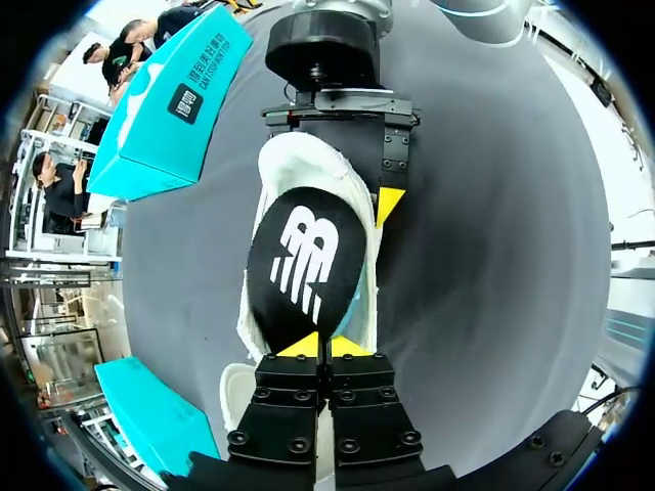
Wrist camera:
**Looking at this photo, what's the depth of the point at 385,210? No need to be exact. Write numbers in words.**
six inches

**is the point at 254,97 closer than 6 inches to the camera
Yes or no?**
no

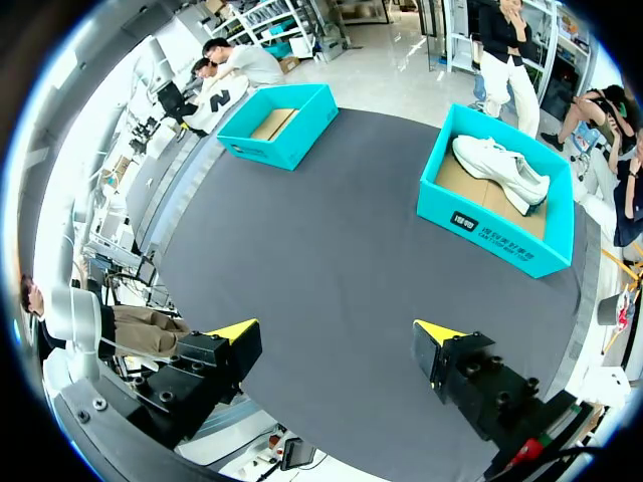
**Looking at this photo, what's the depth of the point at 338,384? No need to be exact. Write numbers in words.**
sixteen inches

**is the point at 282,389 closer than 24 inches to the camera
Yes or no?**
yes

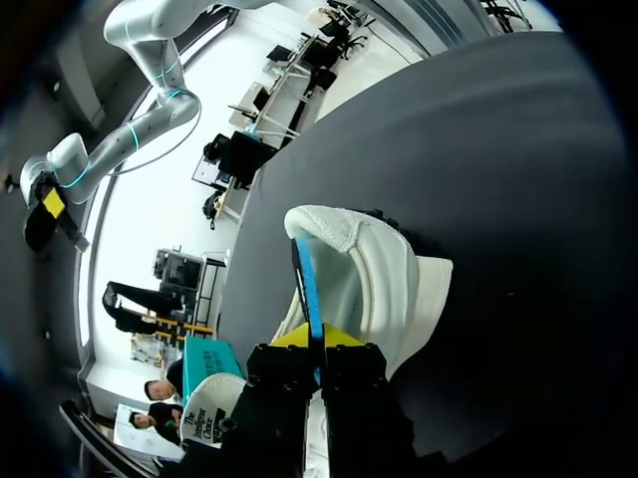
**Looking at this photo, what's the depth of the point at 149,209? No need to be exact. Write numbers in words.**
eighty-five inches

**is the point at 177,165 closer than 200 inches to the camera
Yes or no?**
yes

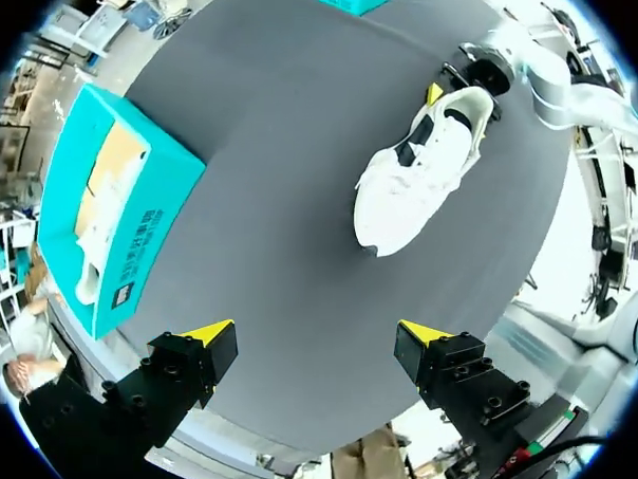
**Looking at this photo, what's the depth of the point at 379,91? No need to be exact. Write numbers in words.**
eleven inches

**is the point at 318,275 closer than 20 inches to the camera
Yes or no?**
yes

